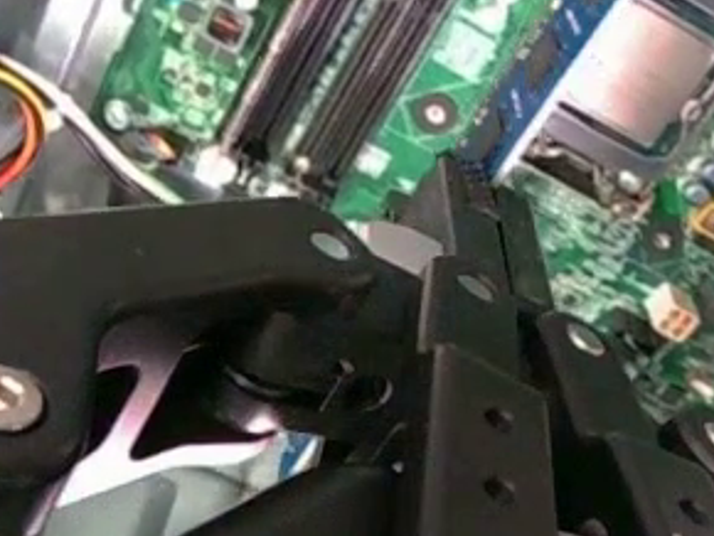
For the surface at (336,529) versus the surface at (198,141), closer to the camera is the surface at (336,529).
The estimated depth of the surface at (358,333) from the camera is 11.6 cm.
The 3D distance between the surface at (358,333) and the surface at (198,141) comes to 16.6 cm.
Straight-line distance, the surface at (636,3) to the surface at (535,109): 8.1 cm.
